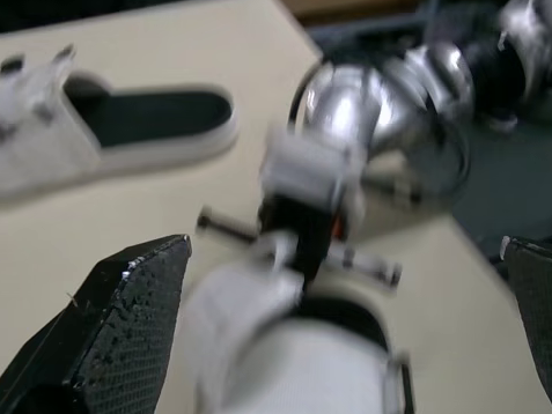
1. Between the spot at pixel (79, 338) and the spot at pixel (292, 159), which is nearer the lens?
spot at pixel (79, 338)
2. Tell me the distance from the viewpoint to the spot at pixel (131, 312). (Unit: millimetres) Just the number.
72
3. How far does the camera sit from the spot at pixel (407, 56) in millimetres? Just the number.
319
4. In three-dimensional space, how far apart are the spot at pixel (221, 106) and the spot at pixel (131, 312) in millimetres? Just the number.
366
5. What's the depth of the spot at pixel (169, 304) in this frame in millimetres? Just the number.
89
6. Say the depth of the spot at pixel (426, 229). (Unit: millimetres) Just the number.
357
